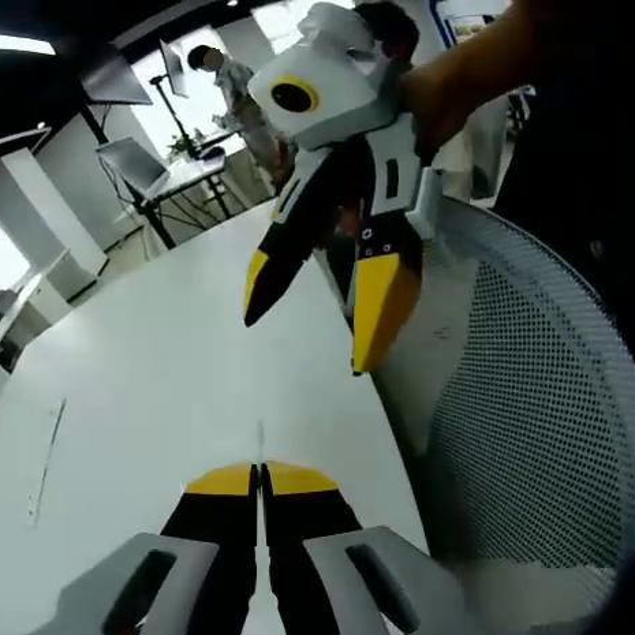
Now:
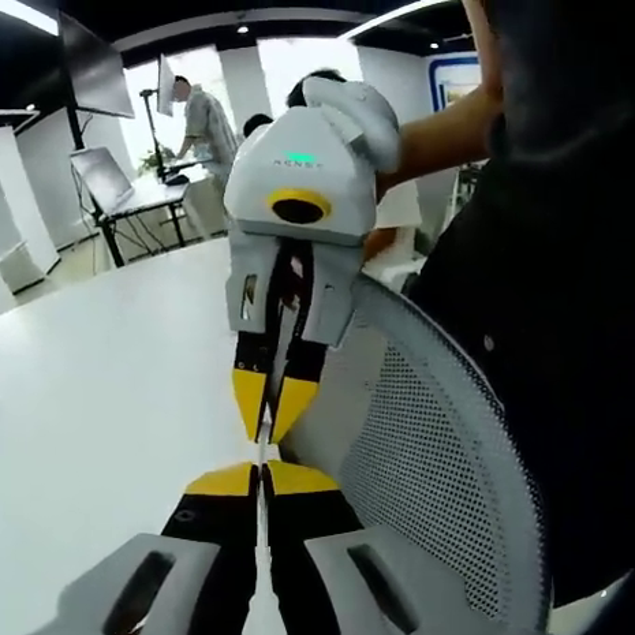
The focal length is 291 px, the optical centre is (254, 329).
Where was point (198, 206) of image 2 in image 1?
[238, 180]
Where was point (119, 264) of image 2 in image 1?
[170, 246]
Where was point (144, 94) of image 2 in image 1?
[154, 82]
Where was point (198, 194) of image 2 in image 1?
[236, 166]
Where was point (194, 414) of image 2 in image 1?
[278, 379]
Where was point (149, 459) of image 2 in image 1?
[234, 435]
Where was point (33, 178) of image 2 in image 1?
[63, 188]
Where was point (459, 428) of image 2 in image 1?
[576, 350]
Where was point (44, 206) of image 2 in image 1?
[81, 212]
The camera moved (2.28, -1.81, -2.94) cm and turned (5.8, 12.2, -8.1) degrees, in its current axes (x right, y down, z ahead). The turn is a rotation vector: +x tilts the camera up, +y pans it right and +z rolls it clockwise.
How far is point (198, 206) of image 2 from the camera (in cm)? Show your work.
Same point in image 1: (238, 180)
Lens distortion: too large to triangulate
Depth by eye ≈ 188.6 cm
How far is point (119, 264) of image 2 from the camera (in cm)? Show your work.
Same point in image 1: (170, 246)
Lens distortion: too large to triangulate
Depth by eye ≈ 98.9 cm
